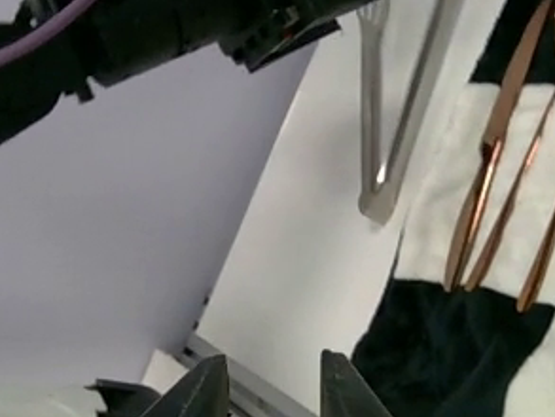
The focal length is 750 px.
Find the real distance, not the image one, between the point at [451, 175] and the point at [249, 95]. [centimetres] 38.9 centimetres
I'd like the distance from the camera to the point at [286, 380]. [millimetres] 607 millimetres
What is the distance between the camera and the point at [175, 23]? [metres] 0.462 metres
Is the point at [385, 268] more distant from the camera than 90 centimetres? no
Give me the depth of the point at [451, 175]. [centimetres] 51.4 centimetres
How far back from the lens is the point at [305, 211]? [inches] 27.4 inches
